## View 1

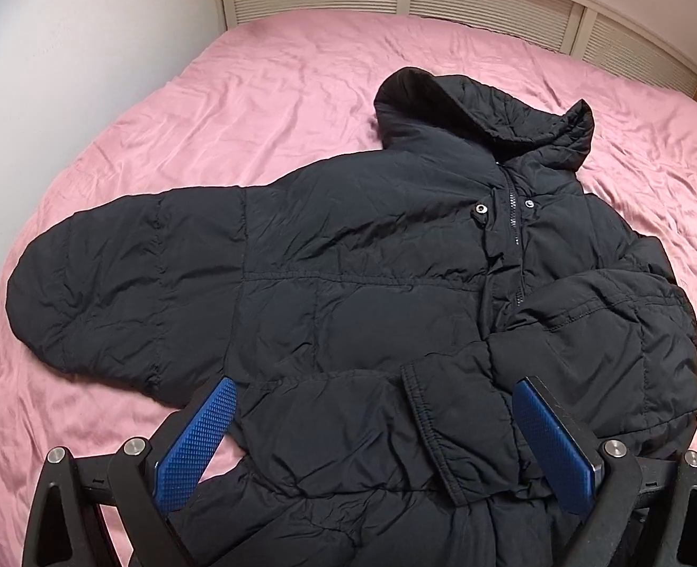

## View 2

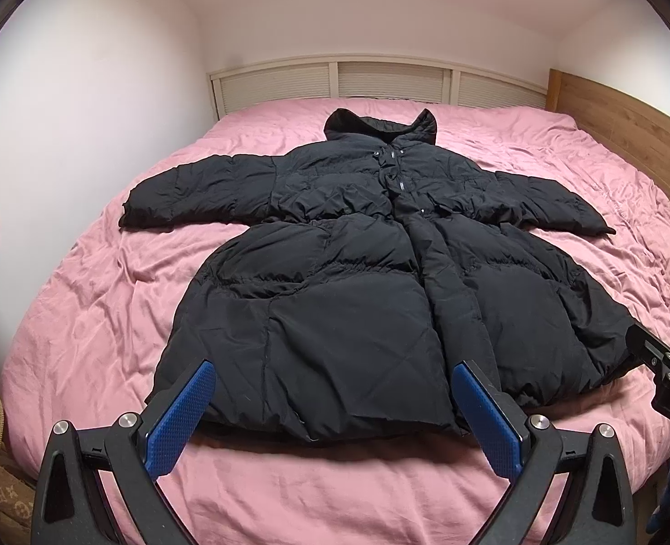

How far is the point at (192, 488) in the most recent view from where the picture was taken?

Maybe 16.6 centimeters.

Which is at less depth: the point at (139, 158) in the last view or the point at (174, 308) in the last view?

The point at (174, 308) in the last view is nearer the lens.

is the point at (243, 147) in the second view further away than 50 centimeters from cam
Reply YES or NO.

YES

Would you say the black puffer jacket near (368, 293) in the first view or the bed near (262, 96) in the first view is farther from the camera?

the bed

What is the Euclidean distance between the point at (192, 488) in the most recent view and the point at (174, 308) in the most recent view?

roughly 24.1 centimeters

